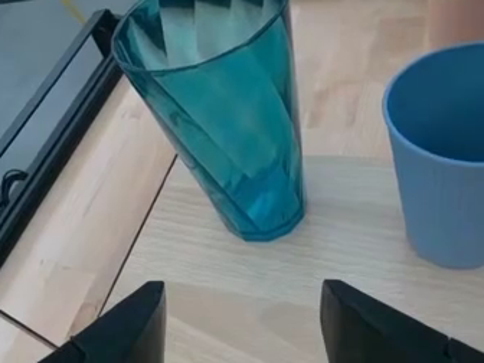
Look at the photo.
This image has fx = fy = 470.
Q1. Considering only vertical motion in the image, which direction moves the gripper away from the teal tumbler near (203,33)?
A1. down

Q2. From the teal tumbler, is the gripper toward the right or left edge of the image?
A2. right

